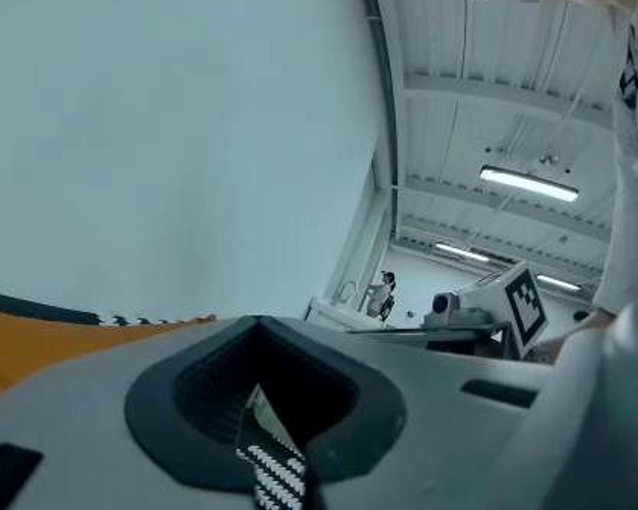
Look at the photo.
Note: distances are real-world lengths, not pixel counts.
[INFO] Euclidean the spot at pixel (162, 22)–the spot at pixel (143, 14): 1.7 inches
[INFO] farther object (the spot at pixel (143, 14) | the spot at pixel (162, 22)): The spot at pixel (162, 22)
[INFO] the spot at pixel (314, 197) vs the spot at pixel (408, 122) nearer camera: The spot at pixel (314, 197)
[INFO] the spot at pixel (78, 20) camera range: 4.2 inches
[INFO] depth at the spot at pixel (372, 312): 172.4 inches
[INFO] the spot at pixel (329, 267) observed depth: 66.5 inches
